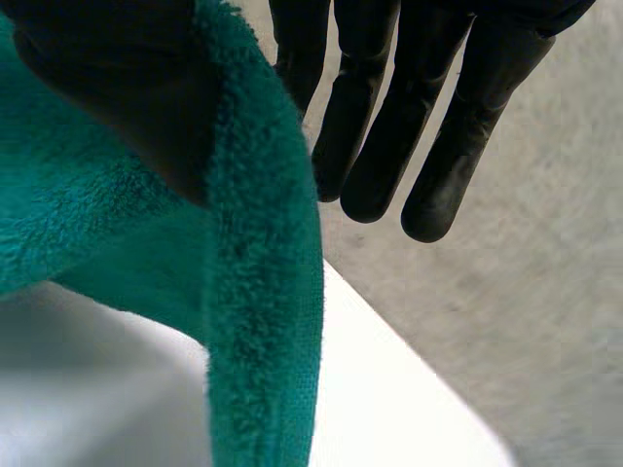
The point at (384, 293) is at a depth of 69 cm.
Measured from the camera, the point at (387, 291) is 69 cm away.
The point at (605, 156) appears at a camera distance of 53 cm.
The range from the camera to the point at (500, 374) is 63 cm.
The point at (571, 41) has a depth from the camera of 53 cm.
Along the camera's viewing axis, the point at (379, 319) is 69 cm out.
